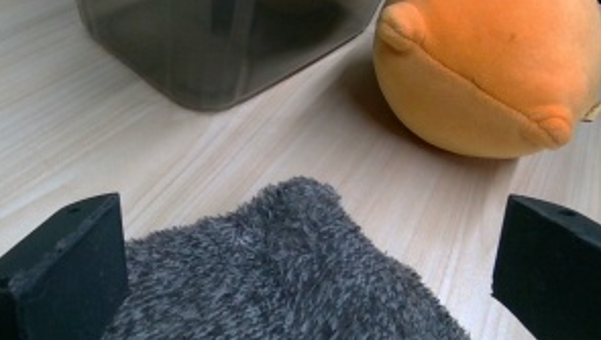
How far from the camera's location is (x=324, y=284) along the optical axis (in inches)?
5.90

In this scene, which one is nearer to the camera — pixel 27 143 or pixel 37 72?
pixel 27 143

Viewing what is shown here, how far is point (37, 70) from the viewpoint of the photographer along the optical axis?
24.7 centimetres

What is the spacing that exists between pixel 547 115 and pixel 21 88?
0.890ft

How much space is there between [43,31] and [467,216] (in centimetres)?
28.0

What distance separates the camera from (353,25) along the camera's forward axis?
1.051ft

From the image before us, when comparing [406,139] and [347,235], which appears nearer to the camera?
[347,235]

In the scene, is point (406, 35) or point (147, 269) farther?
point (406, 35)

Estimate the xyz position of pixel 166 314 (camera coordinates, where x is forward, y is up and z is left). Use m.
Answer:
(0.142, -0.048, 0.045)

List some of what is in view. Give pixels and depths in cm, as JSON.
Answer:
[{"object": "box", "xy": [233, 11], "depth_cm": 19.9}]

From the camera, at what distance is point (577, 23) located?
0.222 meters

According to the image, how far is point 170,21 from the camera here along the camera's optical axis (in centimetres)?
21.6

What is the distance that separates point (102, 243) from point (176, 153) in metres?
0.150

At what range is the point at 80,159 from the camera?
0.212 m

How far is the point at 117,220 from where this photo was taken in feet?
0.296

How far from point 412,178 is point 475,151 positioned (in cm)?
3.7

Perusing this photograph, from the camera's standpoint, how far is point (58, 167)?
0.206 m

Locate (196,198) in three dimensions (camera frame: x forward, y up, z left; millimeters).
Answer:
(213, -14, 51)
